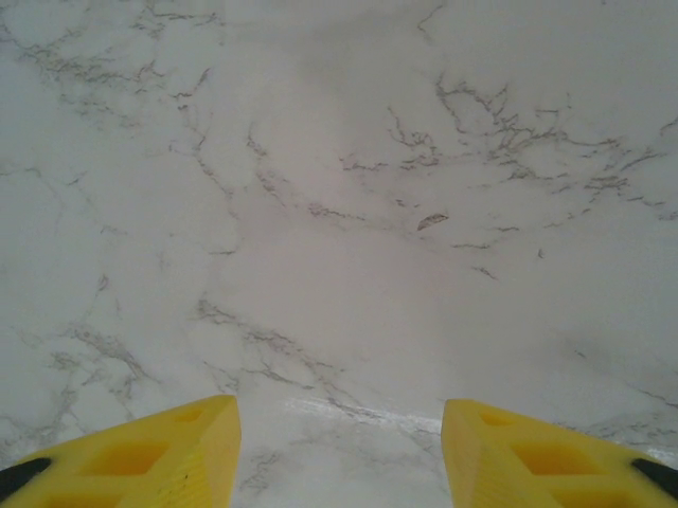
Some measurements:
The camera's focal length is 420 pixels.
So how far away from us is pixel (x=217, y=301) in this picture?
24.7 cm
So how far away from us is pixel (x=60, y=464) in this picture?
6.3 cm
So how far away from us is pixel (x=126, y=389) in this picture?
28.7 cm
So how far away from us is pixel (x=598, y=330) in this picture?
17.3 cm
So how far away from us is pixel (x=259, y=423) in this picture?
24.7 cm
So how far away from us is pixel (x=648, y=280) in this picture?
16.4 cm
